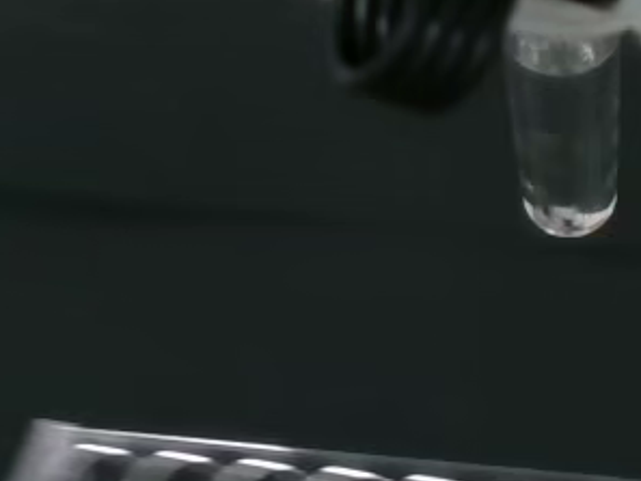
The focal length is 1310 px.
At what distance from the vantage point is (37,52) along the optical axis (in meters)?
0.623

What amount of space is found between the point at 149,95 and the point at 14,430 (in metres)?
0.187

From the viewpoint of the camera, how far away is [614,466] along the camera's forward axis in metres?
0.438

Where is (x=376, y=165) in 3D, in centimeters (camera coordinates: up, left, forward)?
(3.2, -2.4, 55.3)

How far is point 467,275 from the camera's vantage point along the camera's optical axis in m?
0.504

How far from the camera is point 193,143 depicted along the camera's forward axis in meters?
0.570

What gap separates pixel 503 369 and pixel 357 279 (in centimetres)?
7.0

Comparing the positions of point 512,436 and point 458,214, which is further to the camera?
point 458,214

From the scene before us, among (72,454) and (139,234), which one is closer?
(72,454)

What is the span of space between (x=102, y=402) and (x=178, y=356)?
0.031m

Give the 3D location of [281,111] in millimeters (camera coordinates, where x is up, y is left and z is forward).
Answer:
(57, 17, 582)

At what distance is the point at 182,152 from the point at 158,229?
0.158ft

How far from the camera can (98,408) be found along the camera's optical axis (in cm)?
46.8

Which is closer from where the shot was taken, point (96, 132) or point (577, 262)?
point (577, 262)

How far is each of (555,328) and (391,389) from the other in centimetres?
6.6

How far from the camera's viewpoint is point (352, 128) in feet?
1.873

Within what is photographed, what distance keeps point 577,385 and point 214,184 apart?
0.177 metres

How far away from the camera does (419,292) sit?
499mm

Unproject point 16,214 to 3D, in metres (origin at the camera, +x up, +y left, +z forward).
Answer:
(0.011, 0.123, 0.544)

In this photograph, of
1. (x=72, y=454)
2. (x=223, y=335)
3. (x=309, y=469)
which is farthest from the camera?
(x=223, y=335)

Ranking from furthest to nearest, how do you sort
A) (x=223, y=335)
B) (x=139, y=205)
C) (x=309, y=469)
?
(x=139, y=205), (x=223, y=335), (x=309, y=469)

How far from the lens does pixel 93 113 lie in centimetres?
58.8

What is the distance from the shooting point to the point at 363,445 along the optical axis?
0.449 metres
